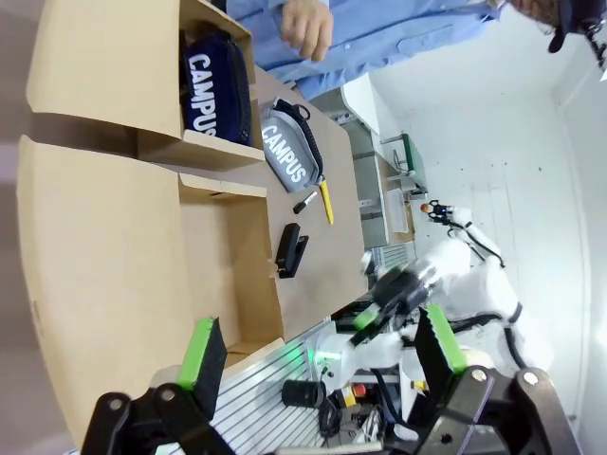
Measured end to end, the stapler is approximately 12.0 centimetres.
